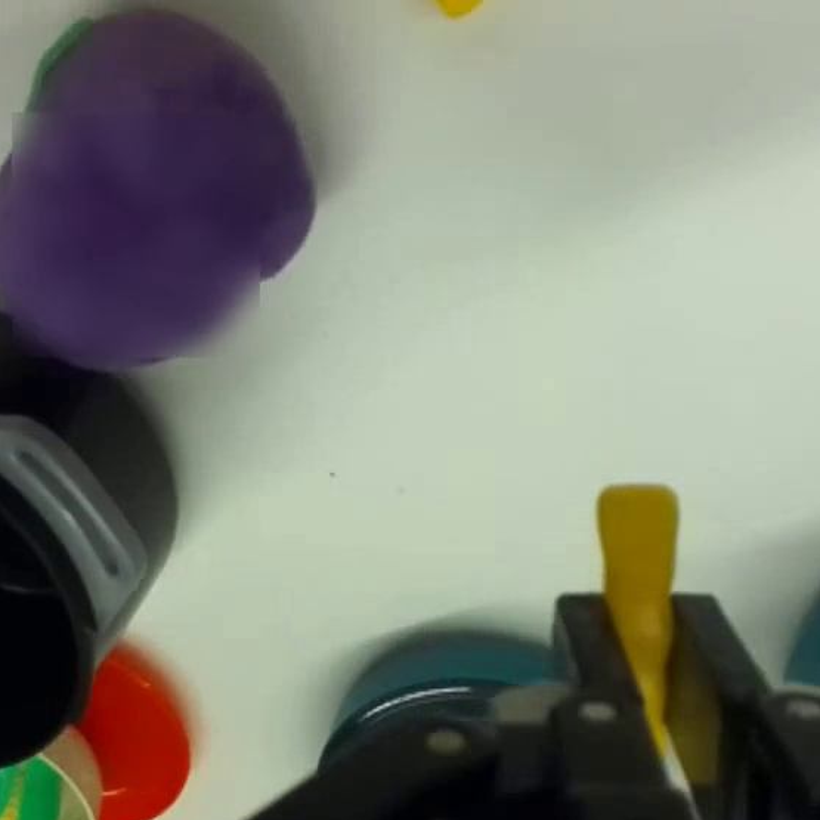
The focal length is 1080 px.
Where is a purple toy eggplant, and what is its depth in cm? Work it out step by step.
Pixel: (151, 197)
Edges: (18, 143), (290, 258)
Size in pixels = √((290 - 18)² + (258 - 143)²) = 295 px
Real size ≈ 6.4 cm
Depth = focal length · real size / size in pixels = 1080 · 6.4 / 295 = 23.4 cm
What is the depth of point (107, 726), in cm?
39.0
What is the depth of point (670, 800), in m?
0.103
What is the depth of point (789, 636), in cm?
35.7
